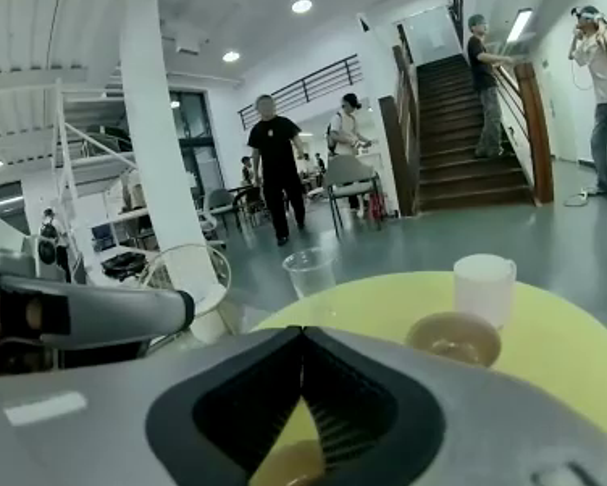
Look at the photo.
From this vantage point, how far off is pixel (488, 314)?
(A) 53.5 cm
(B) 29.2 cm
(B) 29.2 cm

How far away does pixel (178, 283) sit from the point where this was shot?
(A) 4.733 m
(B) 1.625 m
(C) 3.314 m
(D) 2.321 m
(B) 1.625 m

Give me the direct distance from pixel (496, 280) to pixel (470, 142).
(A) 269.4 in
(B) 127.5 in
(B) 127.5 in

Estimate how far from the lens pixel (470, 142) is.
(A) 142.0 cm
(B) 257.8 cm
(B) 257.8 cm

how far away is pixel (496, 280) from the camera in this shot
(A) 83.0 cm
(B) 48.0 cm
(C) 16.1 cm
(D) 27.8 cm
(D) 27.8 cm

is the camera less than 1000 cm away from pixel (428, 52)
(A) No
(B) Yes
(B) Yes

